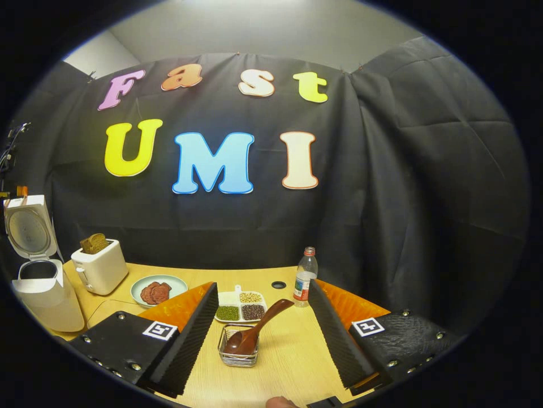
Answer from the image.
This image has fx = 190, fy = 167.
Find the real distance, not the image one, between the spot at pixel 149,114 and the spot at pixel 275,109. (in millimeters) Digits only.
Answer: 622
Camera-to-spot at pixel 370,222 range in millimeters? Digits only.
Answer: 678
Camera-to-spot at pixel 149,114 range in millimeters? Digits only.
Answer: 623
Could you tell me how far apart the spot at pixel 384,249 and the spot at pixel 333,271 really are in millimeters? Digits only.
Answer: 272
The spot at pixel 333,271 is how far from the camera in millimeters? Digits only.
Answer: 748
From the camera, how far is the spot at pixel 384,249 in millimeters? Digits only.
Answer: 587
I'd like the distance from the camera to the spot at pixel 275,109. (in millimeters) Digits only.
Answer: 771
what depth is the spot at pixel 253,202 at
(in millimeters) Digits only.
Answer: 759
